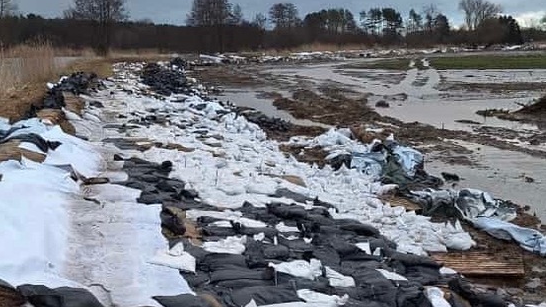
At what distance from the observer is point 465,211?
768cm

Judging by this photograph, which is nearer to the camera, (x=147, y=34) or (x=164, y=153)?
(x=164, y=153)

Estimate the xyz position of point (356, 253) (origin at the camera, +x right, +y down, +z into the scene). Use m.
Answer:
(0.70, 0.84, 5.62)

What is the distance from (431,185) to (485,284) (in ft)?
11.5

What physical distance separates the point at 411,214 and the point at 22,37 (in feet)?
111

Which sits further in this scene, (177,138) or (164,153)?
(177,138)

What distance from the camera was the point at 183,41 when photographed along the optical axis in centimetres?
7521

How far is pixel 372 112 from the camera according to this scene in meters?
18.2

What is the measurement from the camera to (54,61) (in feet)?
78.2

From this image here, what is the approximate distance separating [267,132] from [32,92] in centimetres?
575

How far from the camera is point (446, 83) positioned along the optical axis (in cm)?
2938

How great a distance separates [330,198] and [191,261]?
11.1 feet

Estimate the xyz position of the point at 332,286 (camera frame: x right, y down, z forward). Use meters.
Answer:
(0.42, 0.93, 4.71)

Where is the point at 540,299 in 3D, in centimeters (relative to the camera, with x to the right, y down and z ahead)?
(220, 120, 557)

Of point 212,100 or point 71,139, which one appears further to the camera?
point 212,100

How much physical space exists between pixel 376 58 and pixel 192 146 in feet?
172

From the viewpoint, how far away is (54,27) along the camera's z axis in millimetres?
72738

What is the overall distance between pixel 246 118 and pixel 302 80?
1764cm

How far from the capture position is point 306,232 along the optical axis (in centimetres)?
603

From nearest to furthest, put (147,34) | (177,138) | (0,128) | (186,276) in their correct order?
(186,276) < (0,128) < (177,138) < (147,34)

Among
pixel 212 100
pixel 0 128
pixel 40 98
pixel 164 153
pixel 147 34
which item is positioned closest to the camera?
pixel 0 128

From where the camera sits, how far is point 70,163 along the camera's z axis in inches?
276

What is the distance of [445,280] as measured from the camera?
539cm
